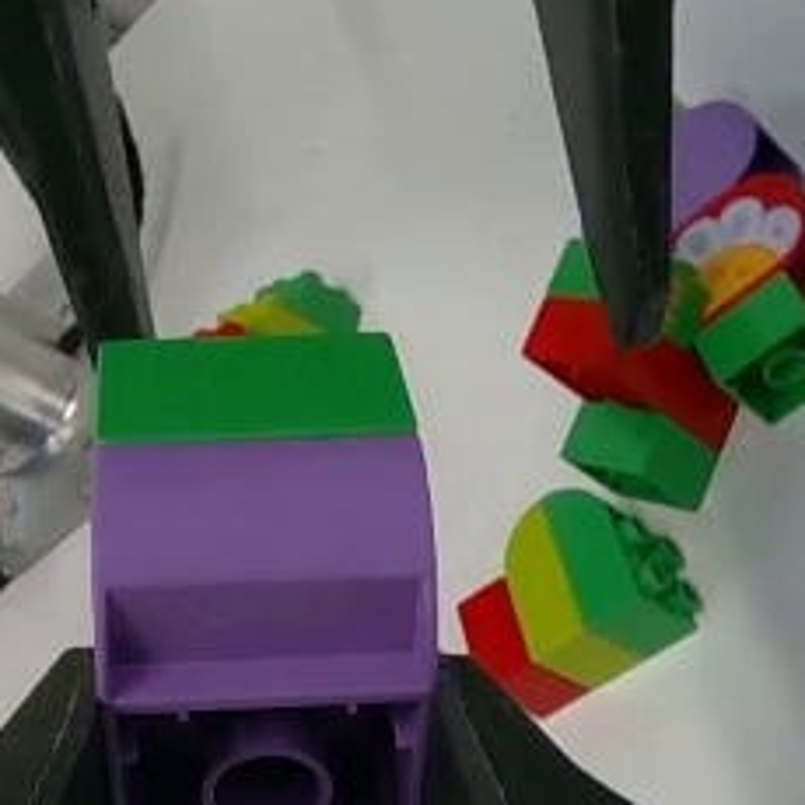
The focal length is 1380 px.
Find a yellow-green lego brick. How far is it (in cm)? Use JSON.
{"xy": [565, 645], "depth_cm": 39.1}
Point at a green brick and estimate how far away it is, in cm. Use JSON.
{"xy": [176, 386], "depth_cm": 13.5}
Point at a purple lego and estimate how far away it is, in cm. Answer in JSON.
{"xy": [260, 568], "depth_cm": 12.5}
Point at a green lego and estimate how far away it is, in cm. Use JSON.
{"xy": [768, 348], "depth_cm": 37.7}
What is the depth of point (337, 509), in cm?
12.8
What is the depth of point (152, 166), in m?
0.74
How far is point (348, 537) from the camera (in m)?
0.13
